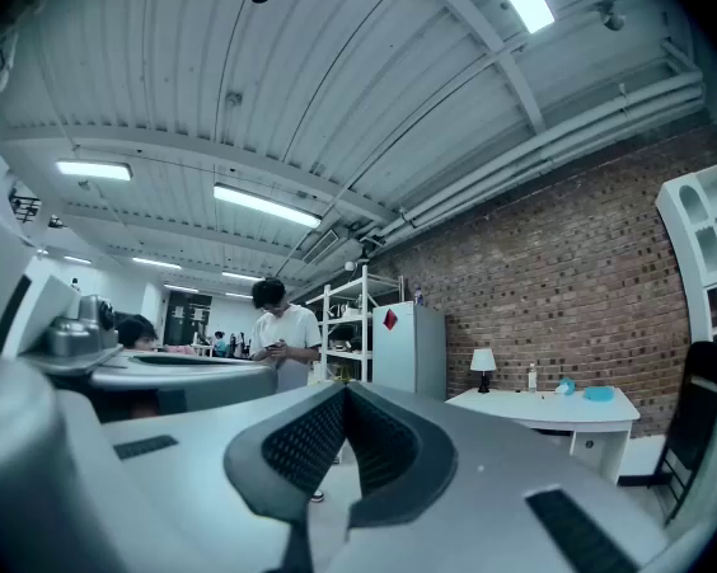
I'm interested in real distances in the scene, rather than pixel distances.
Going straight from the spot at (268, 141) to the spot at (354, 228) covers 1.76 m.
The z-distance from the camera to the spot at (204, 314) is 4.42 m.
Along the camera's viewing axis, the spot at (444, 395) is 1.70 m out.
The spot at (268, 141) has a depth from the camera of 1.54 m.
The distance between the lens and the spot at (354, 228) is 3.03 m.
